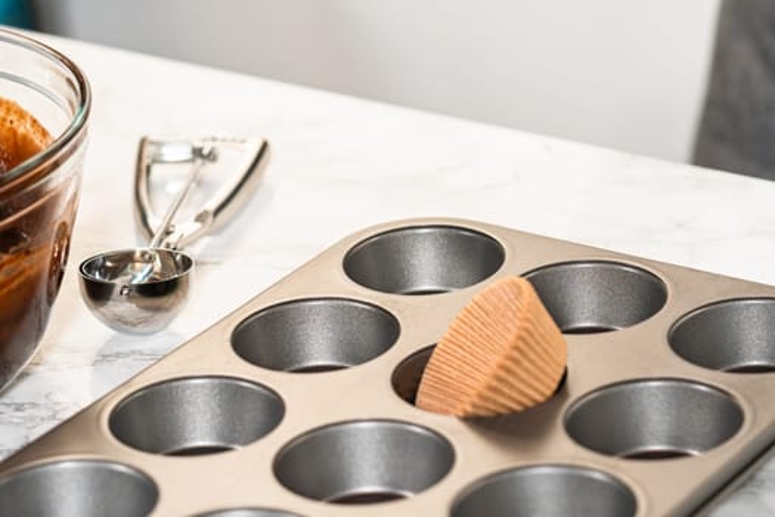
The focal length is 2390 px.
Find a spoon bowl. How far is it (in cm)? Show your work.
Position in the image: (136, 287)
Endpoints: (81, 291), (189, 282)
Apparent size = sqrt((189 - 81)**2 + (291 - 282)**2) = 108 px
Real size ~ 4.9 cm
Depth = focal length * real size / apparent size = 2390 * 4.9 / 108 = 108.4 cm
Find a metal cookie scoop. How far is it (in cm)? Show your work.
Position in the image: (161, 262)
Endpoints: (107, 324), (231, 139)
Apparent size = sqrt((231 - 107)**2 + (324 - 139)**2) = 223 px
Real size ~ 10.4 cm
Depth = focal length * real size / apparent size = 2390 * 10.4 / 223 = 111.5 cm
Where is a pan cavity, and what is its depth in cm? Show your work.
Position in the image: (654, 418)
Endpoints: (566, 423), (741, 415)
Apparent size = sqrt((741 - 566)**2 + (423 - 415)**2) = 175 px
Real size ~ 7.3 cm
Depth = focal length * real size / apparent size = 2390 * 7.3 / 175 = 99.7 cm
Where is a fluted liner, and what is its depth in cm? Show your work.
Position in the image: (495, 355)
Endpoints: (433, 411), (546, 310)
Apparent size = sqrt((546 - 433)**2 + (411 - 310)**2) = 152 px
Real size ~ 6.2 cm
Depth = focal length * real size / apparent size = 2390 * 6.2 / 152 = 97.5 cm
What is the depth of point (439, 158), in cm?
129.6
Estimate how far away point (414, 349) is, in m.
1.022
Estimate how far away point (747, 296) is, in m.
1.062
